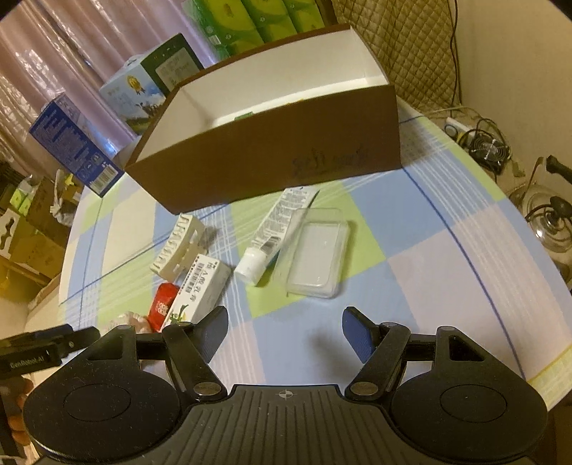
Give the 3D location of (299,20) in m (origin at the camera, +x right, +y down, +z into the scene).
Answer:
(0.029, -0.503, 0.434)

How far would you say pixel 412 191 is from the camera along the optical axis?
0.279 m

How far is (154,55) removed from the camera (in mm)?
387

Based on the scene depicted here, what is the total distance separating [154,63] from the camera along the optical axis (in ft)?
1.299

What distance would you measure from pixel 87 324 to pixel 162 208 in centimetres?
26.0

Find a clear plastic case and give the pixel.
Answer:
(316, 256)

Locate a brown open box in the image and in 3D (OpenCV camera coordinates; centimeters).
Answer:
(271, 161), at (-1.7, -10.1, 30.3)

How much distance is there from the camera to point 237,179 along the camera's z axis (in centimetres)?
33.3

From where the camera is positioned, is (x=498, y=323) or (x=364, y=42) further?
(x=364, y=42)

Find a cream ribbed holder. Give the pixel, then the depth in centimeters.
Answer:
(177, 248), 31.1 centimeters

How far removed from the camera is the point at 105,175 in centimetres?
54.0

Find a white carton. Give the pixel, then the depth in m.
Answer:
(201, 290), 0.283 m

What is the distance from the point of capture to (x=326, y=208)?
30.2cm

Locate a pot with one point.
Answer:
[551,222]

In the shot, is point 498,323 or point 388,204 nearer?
point 498,323

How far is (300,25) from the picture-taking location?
17.56 inches

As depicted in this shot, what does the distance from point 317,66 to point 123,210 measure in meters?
0.477

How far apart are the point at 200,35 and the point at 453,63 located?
775 mm

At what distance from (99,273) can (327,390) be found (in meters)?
0.509

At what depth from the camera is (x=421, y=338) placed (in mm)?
81

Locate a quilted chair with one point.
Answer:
(408,47)

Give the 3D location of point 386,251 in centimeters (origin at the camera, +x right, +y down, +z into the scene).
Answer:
(10.2, 0.5, 25.8)
